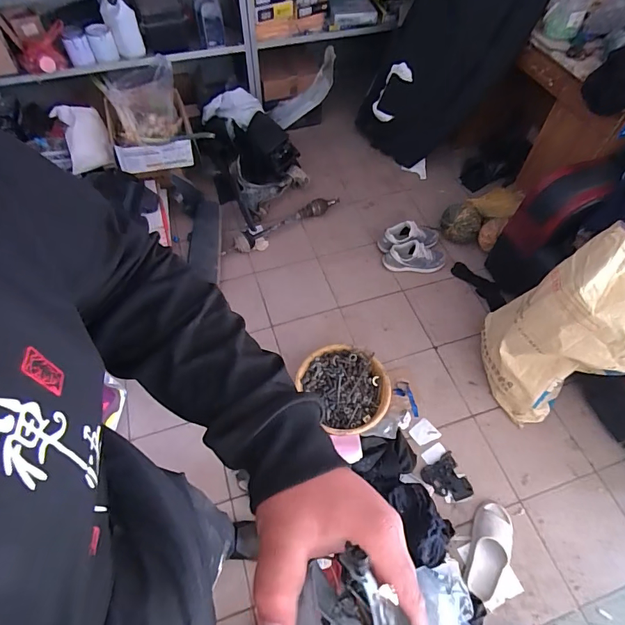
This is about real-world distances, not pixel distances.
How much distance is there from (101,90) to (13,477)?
6.855ft

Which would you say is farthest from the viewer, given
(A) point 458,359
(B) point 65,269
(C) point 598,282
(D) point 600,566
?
(A) point 458,359

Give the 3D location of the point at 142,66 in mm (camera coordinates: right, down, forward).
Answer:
(-710, -1026, 1697)

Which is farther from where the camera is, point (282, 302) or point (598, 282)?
point (282, 302)

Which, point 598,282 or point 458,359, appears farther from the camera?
point 458,359

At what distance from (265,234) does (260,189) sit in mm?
218

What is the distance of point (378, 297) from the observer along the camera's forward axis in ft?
5.787

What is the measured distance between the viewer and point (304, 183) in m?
2.076

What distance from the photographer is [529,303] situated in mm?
1315

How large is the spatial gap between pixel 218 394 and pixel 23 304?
0.479ft

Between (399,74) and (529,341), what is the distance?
1.382 m

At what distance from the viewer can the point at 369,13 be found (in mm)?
1899

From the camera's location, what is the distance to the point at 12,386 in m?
0.193

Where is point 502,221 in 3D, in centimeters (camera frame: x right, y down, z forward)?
(82.8, -39.5, 177.2)

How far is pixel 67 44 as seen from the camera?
5.617ft

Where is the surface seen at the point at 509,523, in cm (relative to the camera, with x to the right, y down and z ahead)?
(60.6, 64.6, 125.0)

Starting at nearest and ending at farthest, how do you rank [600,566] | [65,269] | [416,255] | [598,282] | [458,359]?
[65,269] → [598,282] → [600,566] → [458,359] → [416,255]

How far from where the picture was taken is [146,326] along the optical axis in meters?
0.342

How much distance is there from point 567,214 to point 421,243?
1.834 feet

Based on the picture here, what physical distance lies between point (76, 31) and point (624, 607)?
110.60 inches

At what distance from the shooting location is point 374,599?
24.7cm

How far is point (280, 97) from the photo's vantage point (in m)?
2.230

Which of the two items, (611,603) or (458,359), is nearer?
(611,603)
